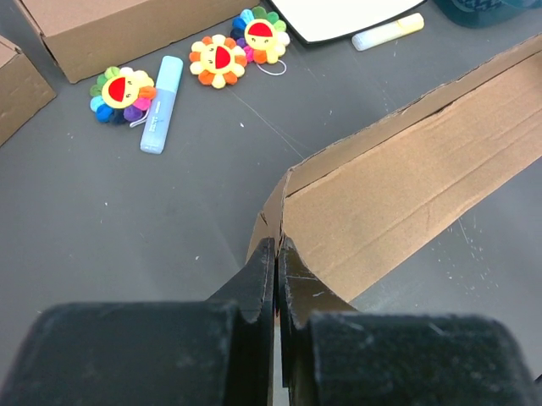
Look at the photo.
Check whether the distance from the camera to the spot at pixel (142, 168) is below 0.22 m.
No

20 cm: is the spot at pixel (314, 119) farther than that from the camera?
Yes

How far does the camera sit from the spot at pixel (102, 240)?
31.9 cm

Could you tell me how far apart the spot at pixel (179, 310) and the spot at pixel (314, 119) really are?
39.0 cm

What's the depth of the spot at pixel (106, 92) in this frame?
35.0 cm

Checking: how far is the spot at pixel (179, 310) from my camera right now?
3.4 cm

